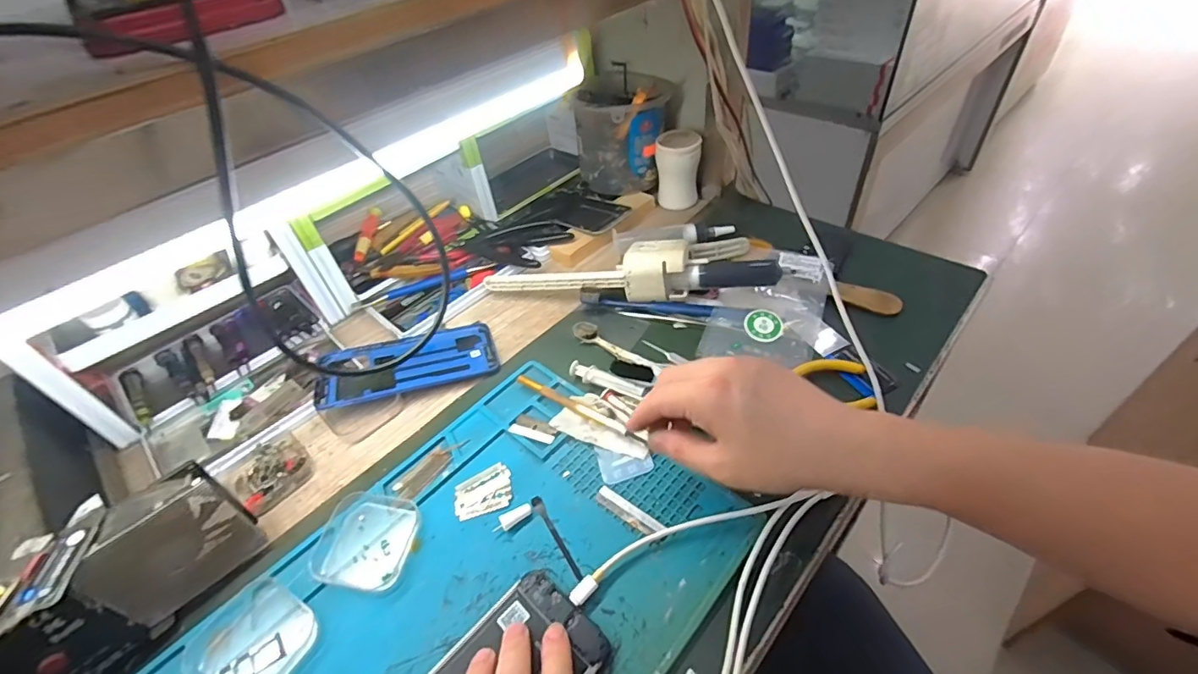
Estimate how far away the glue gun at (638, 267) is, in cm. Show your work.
Opposite edges: (484, 281), (780, 264)
Actual size across the view ≈ 30.5 cm
Apparent size = √((780 − 484)² + (281 − 264)²) = 296 px
Focal length ≈ 510 px
Distance = focal length × actual size ÷ apparent size = 510 × 30.5 ÷ 296 = 52.6 cm
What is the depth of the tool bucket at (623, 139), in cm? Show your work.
Opposite edges: (621, 67), (621, 194)
Actual size across the view ≈ 16.4 cm
Apparent size = 194 − 67 = 127 px
Distance = focal length × actual size ÷ apparent size = 510 × 16.4 ÷ 127 = 65.9 cm
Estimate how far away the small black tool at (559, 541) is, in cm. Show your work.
Opposite edges: (532, 497), (579, 580)
Actual size across the view ≈ 6.7 cm
Apparent size = √((579 − 532)² + (580 − 497)²) = 95 px
Distance = focal length × actual size ÷ apparent size = 510 × 6.7 ÷ 95 = 36.0 cm
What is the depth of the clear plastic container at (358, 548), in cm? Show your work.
Opposite edges: (322, 532), (411, 552)
Actual size across the view ≈ 6.6 cm
Apparent size = √((411 − 322)² + (552 − 532)²) = 91 px
Distance = focal length × actual size ÷ apparent size = 510 × 6.6 ÷ 91 = 37.0 cm
